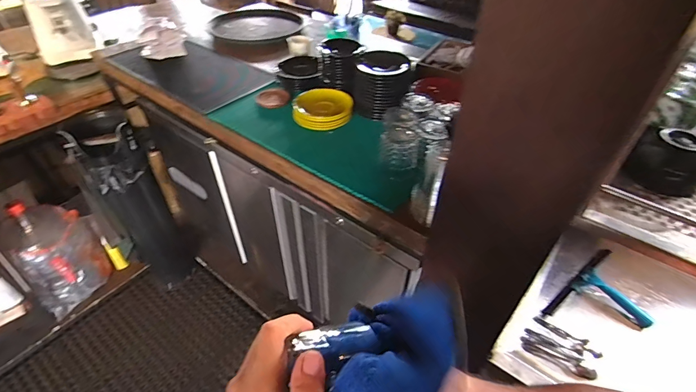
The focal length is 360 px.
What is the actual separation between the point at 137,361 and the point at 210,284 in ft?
1.385

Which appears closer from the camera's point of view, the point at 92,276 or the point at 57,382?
the point at 57,382

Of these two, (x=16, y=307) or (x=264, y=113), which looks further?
(x=16, y=307)

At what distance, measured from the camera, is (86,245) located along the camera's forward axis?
64.43 inches

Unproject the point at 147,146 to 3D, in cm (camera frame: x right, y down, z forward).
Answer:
(-96.6, -24.1, 175.5)

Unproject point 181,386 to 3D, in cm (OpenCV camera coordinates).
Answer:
(-66.0, 75.2, 143.8)

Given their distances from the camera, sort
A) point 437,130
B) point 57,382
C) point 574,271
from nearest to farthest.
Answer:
point 437,130
point 574,271
point 57,382

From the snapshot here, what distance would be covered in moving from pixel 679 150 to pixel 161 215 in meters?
1.614

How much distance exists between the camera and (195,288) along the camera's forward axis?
1746 millimetres

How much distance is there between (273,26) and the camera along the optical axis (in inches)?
57.84

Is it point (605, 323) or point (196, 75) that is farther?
point (196, 75)

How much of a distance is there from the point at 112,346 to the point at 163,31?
4.247ft

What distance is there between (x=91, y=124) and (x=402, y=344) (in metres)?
1.362

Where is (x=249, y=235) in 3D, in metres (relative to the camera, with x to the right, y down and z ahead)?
(-0.423, 0.168, 1.557)

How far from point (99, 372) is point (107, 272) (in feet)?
1.558

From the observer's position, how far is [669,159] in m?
0.508

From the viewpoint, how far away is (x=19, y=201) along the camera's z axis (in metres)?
1.458

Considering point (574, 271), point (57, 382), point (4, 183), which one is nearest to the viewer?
point (574, 271)

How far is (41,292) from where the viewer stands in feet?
5.146

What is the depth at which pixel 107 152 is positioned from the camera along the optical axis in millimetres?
1263

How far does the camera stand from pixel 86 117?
4.065 feet

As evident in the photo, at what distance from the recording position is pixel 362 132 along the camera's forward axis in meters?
0.910

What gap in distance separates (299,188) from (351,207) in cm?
19.4
